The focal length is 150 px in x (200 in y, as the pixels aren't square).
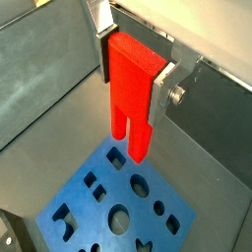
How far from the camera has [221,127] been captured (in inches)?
13.79

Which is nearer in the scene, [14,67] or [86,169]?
[86,169]

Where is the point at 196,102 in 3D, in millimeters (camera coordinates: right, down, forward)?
(176, -42, 368)

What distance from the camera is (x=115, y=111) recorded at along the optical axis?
16.6 centimetres

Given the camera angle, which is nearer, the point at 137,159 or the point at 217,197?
the point at 137,159

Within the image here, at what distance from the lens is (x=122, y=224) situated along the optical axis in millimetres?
340

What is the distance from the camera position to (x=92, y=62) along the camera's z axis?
22.13 inches

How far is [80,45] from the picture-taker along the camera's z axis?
1.753 ft

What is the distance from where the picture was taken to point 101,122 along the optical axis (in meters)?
0.464

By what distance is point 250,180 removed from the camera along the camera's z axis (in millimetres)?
354

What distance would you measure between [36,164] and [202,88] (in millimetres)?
442

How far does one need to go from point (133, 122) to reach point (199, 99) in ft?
0.900

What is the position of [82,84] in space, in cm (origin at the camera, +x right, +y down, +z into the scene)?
(-14.3, -11.0, 53.7)

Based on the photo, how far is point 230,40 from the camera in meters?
0.061

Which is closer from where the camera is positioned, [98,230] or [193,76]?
[98,230]

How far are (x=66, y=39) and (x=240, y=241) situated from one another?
2.011ft

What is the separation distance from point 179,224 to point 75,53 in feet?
1.604
